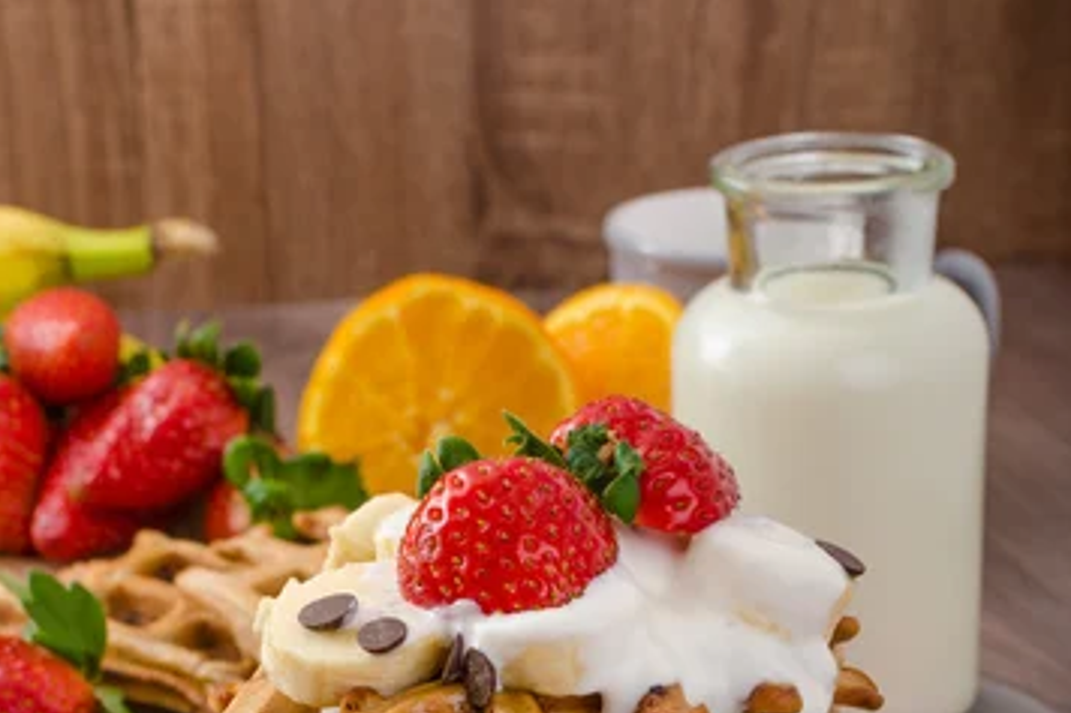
Operator: From this vantage point, how far off is the sliced strawberry at (503, 537)?
A. 341 mm
B. 659 mm
C. 1274 mm
Robot: B
Operator: Please estimate the real-world length of the orange slice at (431, 377), taking its longest visible dimension.
A. 30 mm
B. 64 mm
Robot: B
